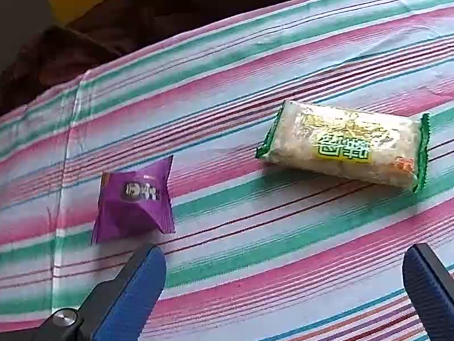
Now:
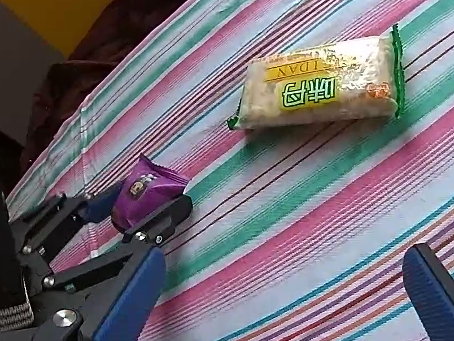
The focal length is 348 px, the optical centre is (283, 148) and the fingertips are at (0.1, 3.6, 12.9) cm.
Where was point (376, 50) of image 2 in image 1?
[408, 130]
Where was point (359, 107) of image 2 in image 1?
[385, 174]
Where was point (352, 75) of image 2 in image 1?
[384, 145]
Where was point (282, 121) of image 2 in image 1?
[309, 165]
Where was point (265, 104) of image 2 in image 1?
[297, 145]
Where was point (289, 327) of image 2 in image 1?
out of view
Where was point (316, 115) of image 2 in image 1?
[343, 170]
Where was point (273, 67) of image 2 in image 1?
[311, 114]
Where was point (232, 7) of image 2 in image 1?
[272, 44]
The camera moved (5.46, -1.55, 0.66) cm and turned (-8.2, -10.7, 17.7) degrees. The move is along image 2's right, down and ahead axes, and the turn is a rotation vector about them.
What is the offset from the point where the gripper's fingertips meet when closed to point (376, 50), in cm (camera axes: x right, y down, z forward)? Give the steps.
In image 1: (408, 130)
Lens distortion: small
Without the rotation = (408, 130) rotated by (8.2, 10.7, -17.7) degrees = (470, 23)
Disparity in x = 470 − 376 = 94 px
Pixels from centre = 470 − 283 = 187 px
Depth = (focal length × move right − pixels from centre × move ahead) ÷ disparity = (348 × 5.46 − 187 × 0.66) ÷ 94 = (1900.08 − 123.42) ÷ 94 = 1776.66 ÷ 94 = 18.9 cm
Right of the camera ≈ 5.4 cm
Down from the camera ≈ -5.6 cm
Offset = (right, down, depth) − fingertips = (5.4, -5.6, 18.9) − (0.1, 3.6, 12.9) = (5.3, -9.2, 6.0) cm
Between the fingers? no
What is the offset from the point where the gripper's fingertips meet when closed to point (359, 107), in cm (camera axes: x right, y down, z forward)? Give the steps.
In image 1: (385, 174)
Lens distortion: small
Without the rotation = (385, 174) rotated by (8.2, 10.7, -17.7) degrees = (456, 79)
Disparity in x = 456 − 359 = 97 px
Pixels from centre = 456 − 283 = 173 px
Depth = (focal length × move right − pixels from centre × move ahead) ÷ disparity = (348 × 5.46 − 173 × 0.66) ÷ 97 = (1900.08 − 114.18) ÷ 97 = 1785.9 ÷ 97 = 18.4 cm
Right of the camera ≈ 4.2 cm
Down from the camera ≈ -2.2 cm
Offset = (right, down, depth) − fingertips = (4.2, -2.2, 18.4) − (0.1, 3.6, 12.9) = (4.1, -5.8, 5.5) cm
Between the fingers? no
